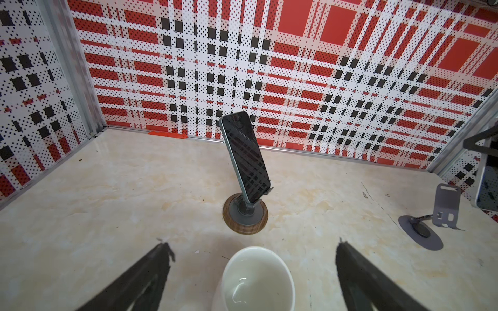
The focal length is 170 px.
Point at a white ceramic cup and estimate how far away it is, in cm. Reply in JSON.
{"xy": [244, 285], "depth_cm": 25.3}
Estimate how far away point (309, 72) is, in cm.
50.5
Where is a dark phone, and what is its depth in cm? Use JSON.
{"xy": [241, 140], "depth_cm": 30.0}
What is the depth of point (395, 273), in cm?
31.6
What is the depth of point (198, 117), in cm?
56.8
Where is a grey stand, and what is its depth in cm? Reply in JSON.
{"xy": [447, 202], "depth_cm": 35.7}
